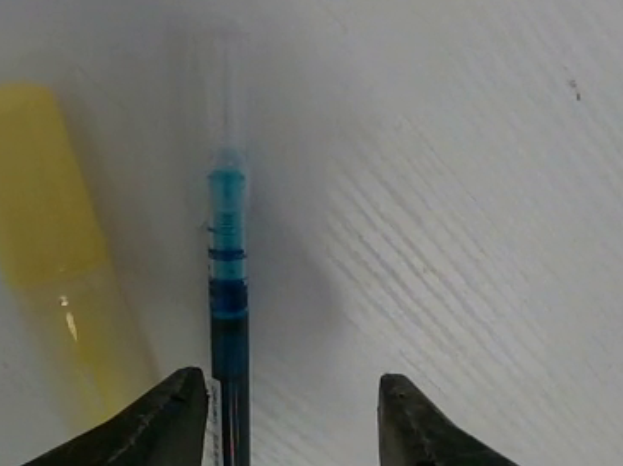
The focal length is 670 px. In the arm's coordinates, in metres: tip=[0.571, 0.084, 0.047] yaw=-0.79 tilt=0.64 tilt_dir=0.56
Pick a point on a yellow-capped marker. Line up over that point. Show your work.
Yellow-capped marker: at (5, 130)
Spot straight below the gripper: (277, 350)
Gap right in the image ~ -0.059 m
Gap up in the image ~ 0.056 m
Image right, in the arm's axes = (cos(yaw), sin(yaw)) = (cos(-0.79), sin(-0.79)) = (0.704, -0.710)
Image up, in the arm's axes = (-sin(yaw), cos(yaw)) = (0.710, 0.704)
Move = gap right * image right + gap up * image up = -0.059 * (0.704, -0.710) + 0.056 * (0.710, 0.704) = (-0.002, 0.081) m
Target = tip + move = (0.571, 0.084) + (-0.002, 0.081) = (0.569, 0.165) m
Distance to move = sqrt((-0.002)**2 + 0.081**2) = 0.081 m
Already lined up (within 0.02 m)? 0.081 >= 0.02, so no
